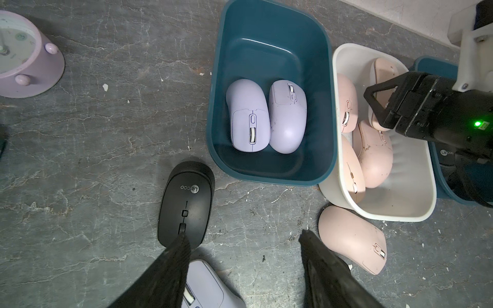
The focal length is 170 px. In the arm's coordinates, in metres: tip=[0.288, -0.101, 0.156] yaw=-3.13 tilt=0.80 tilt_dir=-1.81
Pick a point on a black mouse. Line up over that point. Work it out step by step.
Black mouse: at (189, 190)
Going straight down, the gripper lands at: (219, 220)
Gap right in the image ≈ -0.040 m
Gap up in the image ≈ 0.034 m
Image right, in the arm's axes = (cos(yaw), sin(yaw)) = (cos(-3.13), sin(-3.13)) = (-1.000, -0.012)
Image up, in the arm's axes = (-sin(yaw), cos(yaw)) = (0.012, -1.000)
Move = gap right × image right + gap up × image up = -0.040 × (-1.000, -0.012) + 0.034 × (0.012, -1.000) = (0.040, -0.034) m
New position = tip + move = (0.288, -0.101) + (0.040, -0.034) = (0.328, -0.135) m
Length of the move = √(0.040² + (-0.034)²) = 0.052 m
Lined up already (within 0.02 m)? 0.052 ≥ 0.02, so no
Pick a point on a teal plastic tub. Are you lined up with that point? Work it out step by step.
Teal plastic tub: at (273, 42)
Going straight down, the gripper lands at: (219, 220)
Gap right in the image ≈ 0.081 m
Gap up in the image ≈ 0.275 m
Image right, in the arm's axes = (cos(yaw), sin(yaw)) = (cos(-3.13), sin(-3.13)) = (-1.000, -0.012)
Image up, in the arm's axes = (-sin(yaw), cos(yaw)) = (0.012, -1.000)
Move = gap right × image right + gap up × image up = 0.081 × (-1.000, -0.012) + 0.275 × (0.012, -1.000) = (-0.078, -0.276) m
New position = tip + move = (0.288, -0.101) + (-0.078, -0.276) = (0.210, -0.377) m
Length of the move = √((-0.078)² + (-0.276)²) = 0.287 m
Lined up (within 0.02 m)? 0.287 ≥ 0.02, so no
